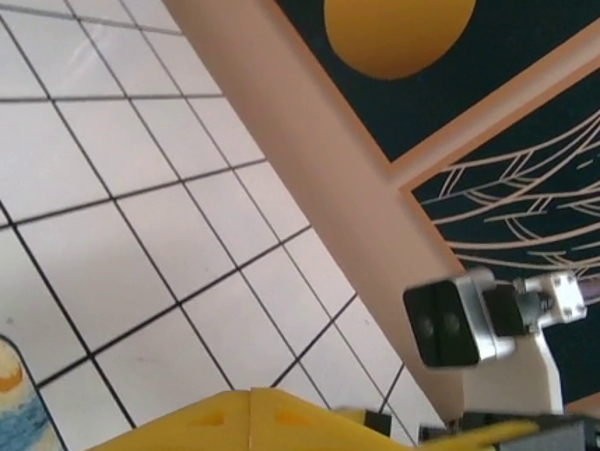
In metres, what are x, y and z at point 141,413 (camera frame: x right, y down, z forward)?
(-0.102, 0.121, 0.349)

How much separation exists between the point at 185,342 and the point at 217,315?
51 millimetres

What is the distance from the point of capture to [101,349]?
0.349 meters

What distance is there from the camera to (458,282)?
248 mm

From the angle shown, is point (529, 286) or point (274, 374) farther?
point (274, 374)

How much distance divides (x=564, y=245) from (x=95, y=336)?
0.524 m

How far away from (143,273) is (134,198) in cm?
7.4

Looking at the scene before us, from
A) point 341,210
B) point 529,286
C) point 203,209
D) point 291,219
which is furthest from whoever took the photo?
point 341,210

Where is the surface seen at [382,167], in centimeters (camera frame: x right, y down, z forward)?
(10.2, -7.3, 70.6)

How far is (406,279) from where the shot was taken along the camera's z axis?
72.1 cm

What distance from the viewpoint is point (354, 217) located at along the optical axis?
28.73 inches

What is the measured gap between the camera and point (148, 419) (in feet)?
1.151

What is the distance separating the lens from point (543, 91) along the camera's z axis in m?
0.626

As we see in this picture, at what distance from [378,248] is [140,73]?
364mm

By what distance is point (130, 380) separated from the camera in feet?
1.166

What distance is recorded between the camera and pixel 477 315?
9.64 inches

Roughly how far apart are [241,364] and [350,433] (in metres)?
0.389

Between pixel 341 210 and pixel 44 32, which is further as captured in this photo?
pixel 341 210

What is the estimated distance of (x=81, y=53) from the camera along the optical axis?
0.506 m

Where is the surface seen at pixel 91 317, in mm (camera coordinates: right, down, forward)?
(-138, 61, 356)

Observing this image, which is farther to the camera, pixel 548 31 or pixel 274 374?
pixel 548 31

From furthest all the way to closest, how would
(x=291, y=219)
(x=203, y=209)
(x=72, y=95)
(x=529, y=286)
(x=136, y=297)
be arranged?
(x=291, y=219), (x=203, y=209), (x=72, y=95), (x=136, y=297), (x=529, y=286)

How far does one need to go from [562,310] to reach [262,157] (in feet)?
1.586
